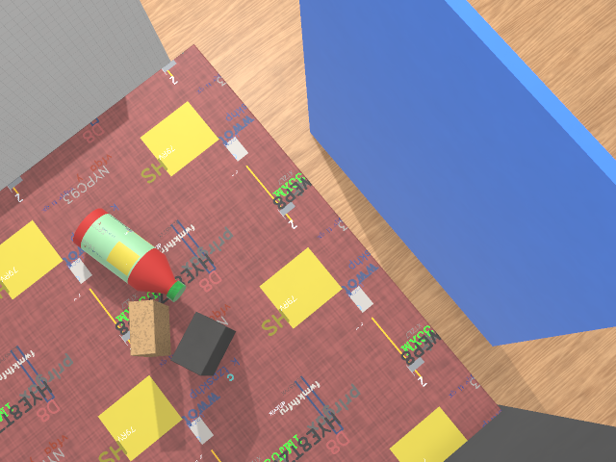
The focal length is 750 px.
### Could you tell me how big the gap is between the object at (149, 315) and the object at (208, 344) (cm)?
About 2.4 cm.

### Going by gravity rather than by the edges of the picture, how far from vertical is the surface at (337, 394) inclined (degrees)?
About 90 degrees.

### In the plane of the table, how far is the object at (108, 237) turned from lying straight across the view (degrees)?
About 36 degrees.

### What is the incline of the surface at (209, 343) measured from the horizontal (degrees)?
About 1 degree.

